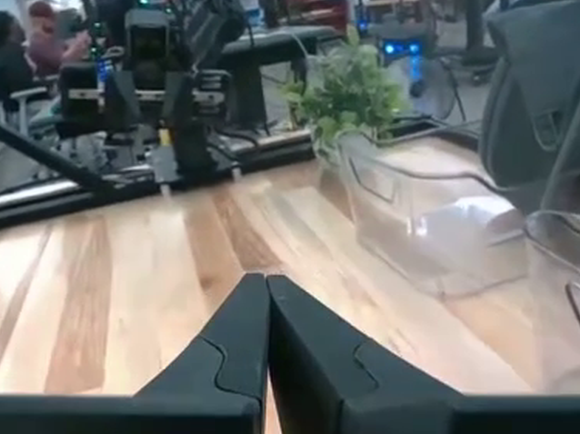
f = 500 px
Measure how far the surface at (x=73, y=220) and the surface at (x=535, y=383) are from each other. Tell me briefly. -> Approximately 583 millimetres.
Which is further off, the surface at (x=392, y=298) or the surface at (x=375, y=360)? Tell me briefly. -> The surface at (x=392, y=298) is further away.
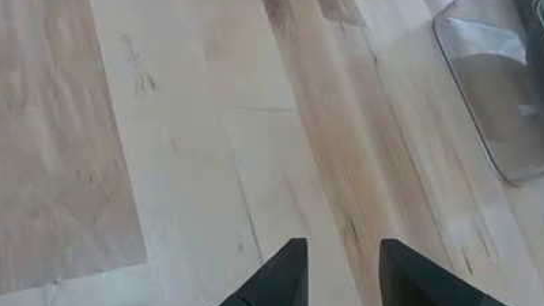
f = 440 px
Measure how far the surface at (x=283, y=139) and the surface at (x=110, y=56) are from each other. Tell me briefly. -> Approximately 78 millimetres.
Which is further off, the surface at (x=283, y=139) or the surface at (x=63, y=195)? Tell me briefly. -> The surface at (x=283, y=139) is further away.
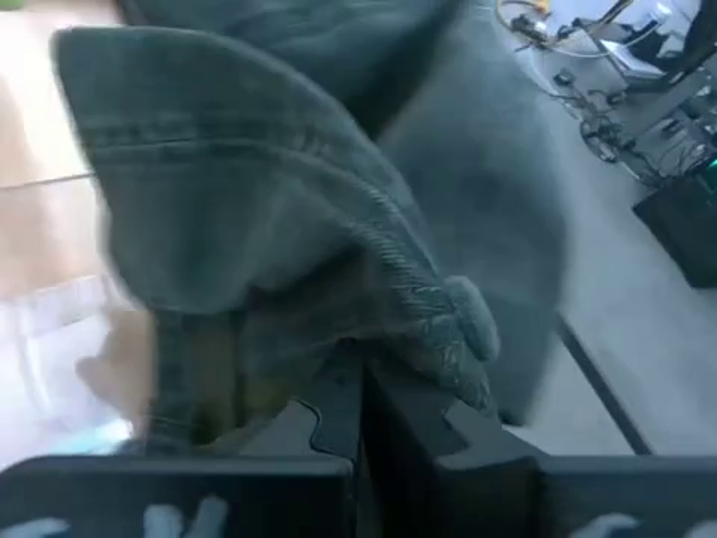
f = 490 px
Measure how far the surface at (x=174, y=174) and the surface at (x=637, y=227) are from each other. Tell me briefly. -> Approximately 2564 millimetres.
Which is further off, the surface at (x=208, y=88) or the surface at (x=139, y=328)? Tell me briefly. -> The surface at (x=139, y=328) is further away.
